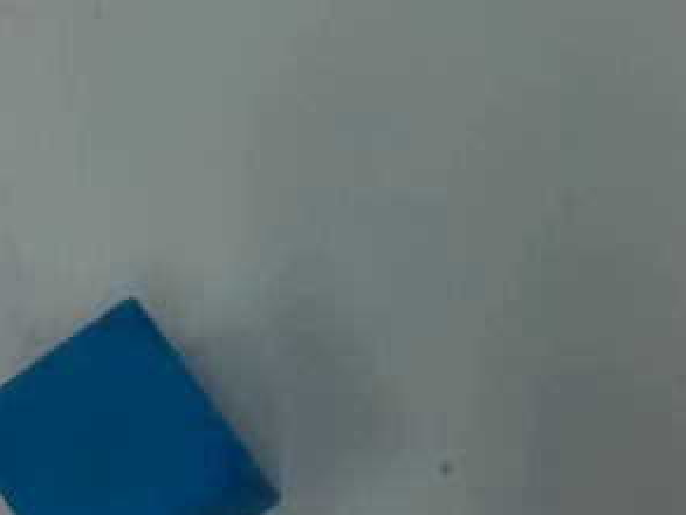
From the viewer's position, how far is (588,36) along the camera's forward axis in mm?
387

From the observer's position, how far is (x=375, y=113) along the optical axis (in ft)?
1.258

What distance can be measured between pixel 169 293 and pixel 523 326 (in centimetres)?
9.2

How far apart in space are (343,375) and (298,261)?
1.31 inches

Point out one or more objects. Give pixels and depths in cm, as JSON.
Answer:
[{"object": "block", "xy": [118, 455], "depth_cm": 30.7}]

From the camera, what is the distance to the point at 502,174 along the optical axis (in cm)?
37.6

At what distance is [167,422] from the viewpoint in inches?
12.13

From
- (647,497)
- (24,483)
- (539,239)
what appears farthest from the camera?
(539,239)

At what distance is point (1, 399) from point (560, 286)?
14.3cm

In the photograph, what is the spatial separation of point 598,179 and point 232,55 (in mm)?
104

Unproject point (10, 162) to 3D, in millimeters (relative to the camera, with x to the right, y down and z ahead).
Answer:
(-90, -26, 386)

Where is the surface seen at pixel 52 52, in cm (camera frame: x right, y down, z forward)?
(-8.0, -5.7, 39.6)

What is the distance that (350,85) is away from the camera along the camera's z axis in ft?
1.269

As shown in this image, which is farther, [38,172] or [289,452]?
[38,172]

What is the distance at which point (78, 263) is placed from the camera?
0.375 m

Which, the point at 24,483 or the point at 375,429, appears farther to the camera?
the point at 375,429

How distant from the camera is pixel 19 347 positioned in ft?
1.210

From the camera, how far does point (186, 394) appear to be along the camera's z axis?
0.310 meters
